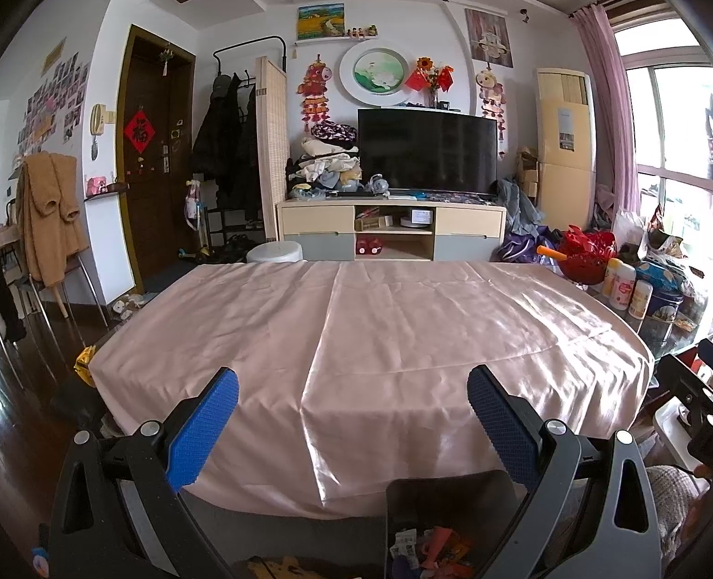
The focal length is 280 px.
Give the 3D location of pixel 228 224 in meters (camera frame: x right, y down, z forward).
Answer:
(-1.023, -0.519, 2.057)

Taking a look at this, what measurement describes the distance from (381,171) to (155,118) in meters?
1.983

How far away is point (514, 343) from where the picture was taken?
0.380m

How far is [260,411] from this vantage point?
288 mm

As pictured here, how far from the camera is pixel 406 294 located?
55.5 centimetres

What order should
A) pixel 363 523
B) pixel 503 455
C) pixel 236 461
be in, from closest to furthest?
pixel 503 455, pixel 236 461, pixel 363 523

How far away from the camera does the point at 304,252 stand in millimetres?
1776

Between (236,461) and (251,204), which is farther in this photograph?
(251,204)

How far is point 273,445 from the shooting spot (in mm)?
299

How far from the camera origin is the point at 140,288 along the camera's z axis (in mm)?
1498

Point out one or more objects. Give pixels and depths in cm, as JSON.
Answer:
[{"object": "bare pink satin tablecloth", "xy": [400, 325], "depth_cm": 45.0}]

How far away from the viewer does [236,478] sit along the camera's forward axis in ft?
1.076

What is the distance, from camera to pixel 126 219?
132.7 centimetres

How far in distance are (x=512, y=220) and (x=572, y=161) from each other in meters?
0.718

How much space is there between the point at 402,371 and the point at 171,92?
2.866 m

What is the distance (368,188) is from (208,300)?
1577 millimetres

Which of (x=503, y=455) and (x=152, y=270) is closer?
(x=503, y=455)

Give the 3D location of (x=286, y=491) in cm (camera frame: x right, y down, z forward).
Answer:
(-10.3, 29.8, 33.0)
